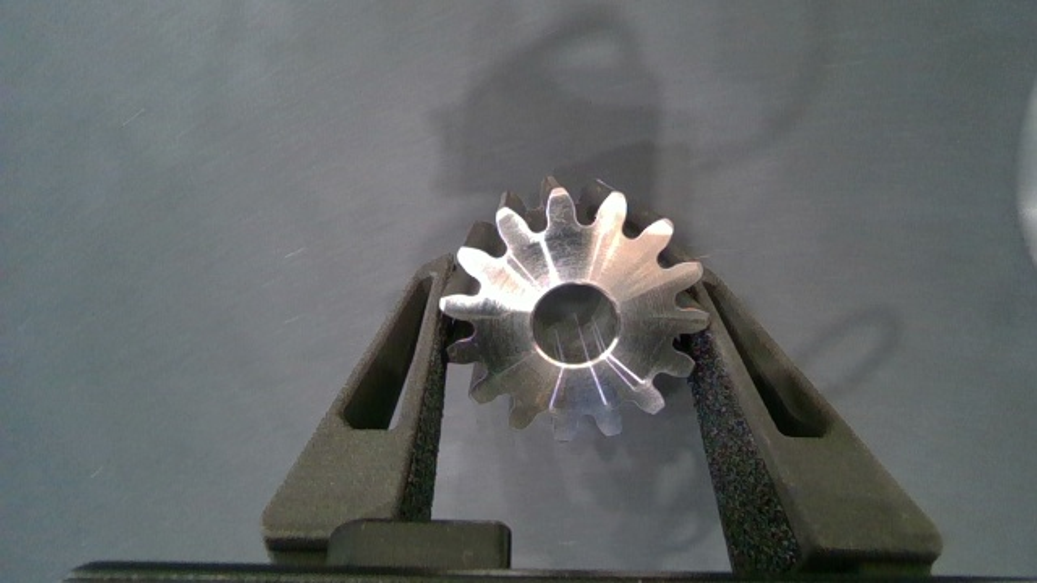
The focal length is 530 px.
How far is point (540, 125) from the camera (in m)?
0.143
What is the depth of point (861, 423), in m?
0.167
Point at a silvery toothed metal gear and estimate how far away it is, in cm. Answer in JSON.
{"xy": [577, 318], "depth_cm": 10.2}
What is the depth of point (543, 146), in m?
0.144
